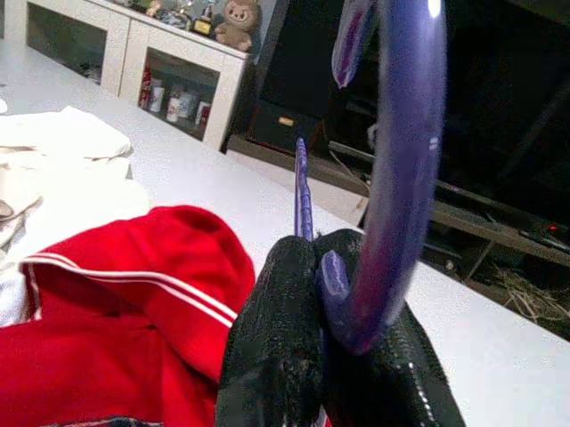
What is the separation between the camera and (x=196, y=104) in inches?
53.16

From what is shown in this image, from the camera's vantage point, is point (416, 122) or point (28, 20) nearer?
point (416, 122)

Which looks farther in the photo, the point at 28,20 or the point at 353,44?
the point at 28,20

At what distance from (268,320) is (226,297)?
0.202 meters

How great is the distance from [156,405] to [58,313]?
0.083 m

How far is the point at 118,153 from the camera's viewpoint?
53.0 cm

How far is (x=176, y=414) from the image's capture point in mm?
182

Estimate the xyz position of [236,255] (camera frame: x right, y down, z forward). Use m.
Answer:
(-0.037, 0.037, 0.275)

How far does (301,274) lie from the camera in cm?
7.1

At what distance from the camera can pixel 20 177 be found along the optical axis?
0.335 metres

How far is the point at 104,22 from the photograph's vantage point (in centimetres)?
113.9

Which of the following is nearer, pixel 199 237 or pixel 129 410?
pixel 129 410

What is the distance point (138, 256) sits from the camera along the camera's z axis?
0.216 metres

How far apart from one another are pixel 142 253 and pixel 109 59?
1.202m

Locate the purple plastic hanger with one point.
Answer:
[392, 168]

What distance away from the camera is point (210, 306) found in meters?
0.210

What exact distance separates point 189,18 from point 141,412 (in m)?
1.474

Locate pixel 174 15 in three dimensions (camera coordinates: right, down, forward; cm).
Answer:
(-40.6, -70.9, 131.7)
